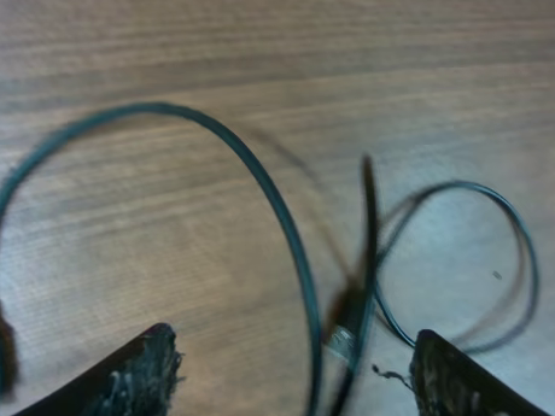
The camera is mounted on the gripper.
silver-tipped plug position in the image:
(344, 338)
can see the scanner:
N
